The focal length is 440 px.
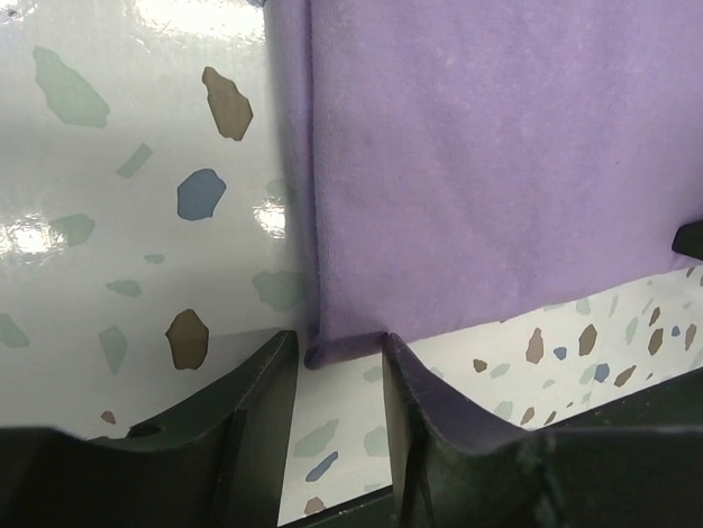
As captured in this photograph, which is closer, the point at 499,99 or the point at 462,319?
the point at 499,99

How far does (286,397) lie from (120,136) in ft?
0.268

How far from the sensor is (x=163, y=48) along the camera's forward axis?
111 mm

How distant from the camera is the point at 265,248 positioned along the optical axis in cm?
13.9

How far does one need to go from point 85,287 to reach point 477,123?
0.425 ft

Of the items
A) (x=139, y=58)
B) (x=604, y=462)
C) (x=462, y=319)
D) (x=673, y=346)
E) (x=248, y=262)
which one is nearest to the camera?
(x=604, y=462)

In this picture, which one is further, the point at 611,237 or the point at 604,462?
the point at 611,237

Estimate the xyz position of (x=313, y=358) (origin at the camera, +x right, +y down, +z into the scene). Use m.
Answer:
(-0.013, 0.033, 0.152)

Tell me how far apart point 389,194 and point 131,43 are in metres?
0.080

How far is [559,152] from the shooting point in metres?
0.165

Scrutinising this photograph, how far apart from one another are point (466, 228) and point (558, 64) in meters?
0.066

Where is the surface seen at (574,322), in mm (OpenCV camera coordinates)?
(115, 30, 222)

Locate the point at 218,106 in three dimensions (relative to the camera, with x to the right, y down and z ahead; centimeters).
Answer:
(-3.6, -4.3, 12.1)

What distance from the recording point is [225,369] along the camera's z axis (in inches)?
5.69

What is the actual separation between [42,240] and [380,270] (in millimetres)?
96

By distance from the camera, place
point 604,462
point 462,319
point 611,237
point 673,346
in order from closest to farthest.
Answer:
point 604,462 < point 462,319 < point 611,237 < point 673,346

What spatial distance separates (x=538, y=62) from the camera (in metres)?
0.149

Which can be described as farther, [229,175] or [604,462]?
[229,175]

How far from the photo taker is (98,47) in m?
0.106

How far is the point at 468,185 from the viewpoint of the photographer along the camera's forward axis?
0.153m

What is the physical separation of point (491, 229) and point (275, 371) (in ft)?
0.328

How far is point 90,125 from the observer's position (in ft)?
0.359

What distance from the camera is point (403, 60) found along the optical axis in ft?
0.422
